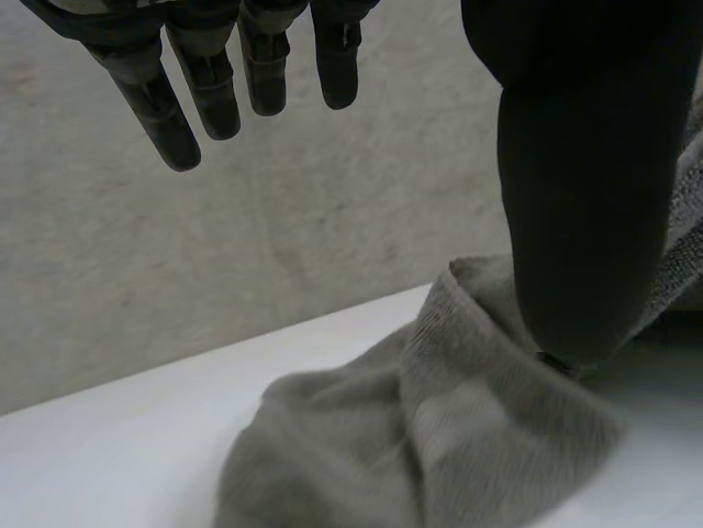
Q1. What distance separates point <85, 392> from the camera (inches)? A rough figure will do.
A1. Around 23 inches

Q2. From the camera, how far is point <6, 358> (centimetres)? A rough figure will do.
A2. Around 55 centimetres

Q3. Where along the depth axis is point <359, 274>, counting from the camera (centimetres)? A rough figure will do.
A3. Around 74 centimetres

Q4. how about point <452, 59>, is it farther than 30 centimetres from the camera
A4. Yes

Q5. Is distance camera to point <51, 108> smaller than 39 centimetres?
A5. No

